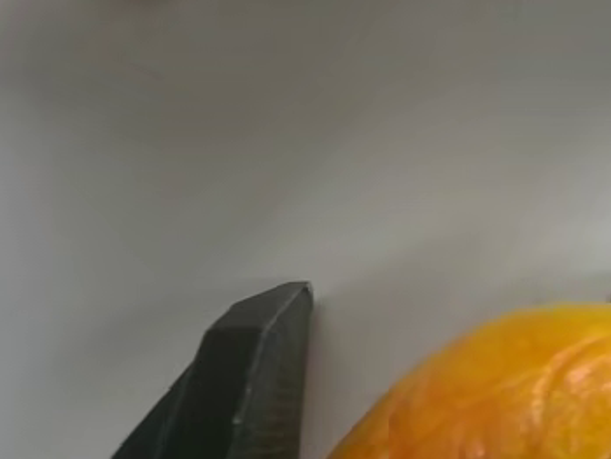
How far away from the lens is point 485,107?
4.25 inches

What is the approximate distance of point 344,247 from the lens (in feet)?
0.350

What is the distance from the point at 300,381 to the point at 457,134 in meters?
0.045

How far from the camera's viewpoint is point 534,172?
103 mm

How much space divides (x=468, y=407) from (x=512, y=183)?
0.049 m

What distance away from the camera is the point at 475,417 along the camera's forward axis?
63 millimetres

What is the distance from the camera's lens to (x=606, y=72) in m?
0.105

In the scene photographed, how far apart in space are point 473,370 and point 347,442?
0.017 m

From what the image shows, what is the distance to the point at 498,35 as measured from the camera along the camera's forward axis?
0.111 meters

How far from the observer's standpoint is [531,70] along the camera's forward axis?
10.8 centimetres

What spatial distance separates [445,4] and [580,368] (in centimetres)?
7.2

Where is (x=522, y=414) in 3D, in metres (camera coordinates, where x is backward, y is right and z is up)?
(-0.061, 0.020, -0.017)

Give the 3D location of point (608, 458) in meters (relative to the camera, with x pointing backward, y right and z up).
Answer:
(-0.058, 0.027, -0.021)

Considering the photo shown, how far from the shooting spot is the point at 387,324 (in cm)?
10.2

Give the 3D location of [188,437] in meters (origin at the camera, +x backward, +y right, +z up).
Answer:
(-0.066, -0.011, -0.020)

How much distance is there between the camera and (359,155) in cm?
11.0

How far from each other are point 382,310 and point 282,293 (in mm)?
15

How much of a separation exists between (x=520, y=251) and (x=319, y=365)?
3.4 cm
